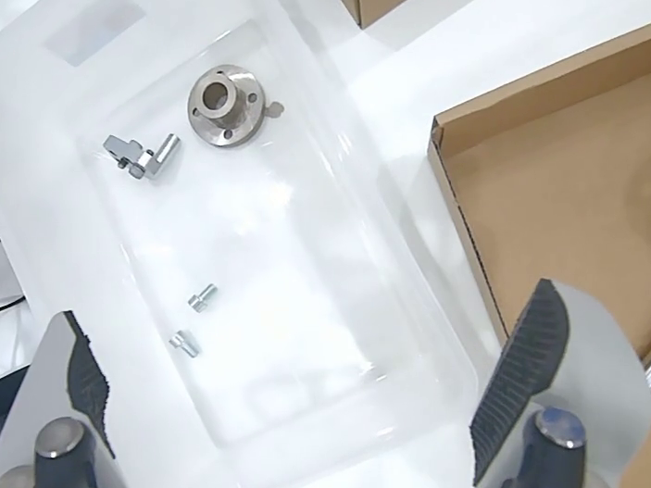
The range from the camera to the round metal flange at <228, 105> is 302 mm.
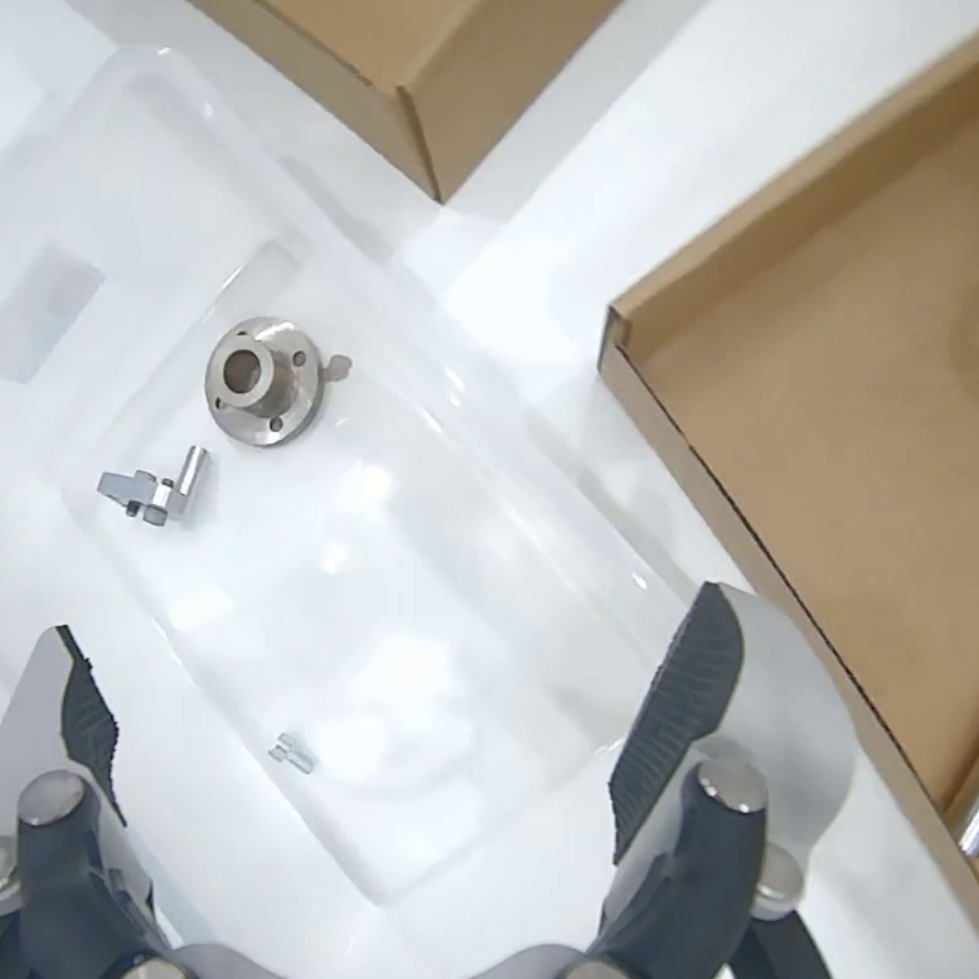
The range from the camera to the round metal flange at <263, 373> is 260 mm.
